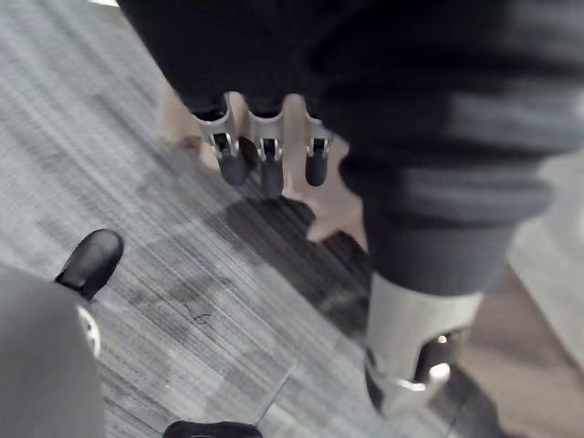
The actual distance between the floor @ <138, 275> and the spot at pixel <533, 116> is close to 61.1 centimeters.
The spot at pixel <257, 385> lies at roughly 60.0 centimeters from the camera.
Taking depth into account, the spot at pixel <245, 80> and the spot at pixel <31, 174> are 61.4 centimeters apart.
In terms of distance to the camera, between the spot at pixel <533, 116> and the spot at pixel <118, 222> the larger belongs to the spot at pixel <118, 222>.
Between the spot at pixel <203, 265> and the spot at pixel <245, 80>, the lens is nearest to the spot at pixel <245, 80>.
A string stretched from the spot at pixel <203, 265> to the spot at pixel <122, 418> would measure 30.7 centimeters.
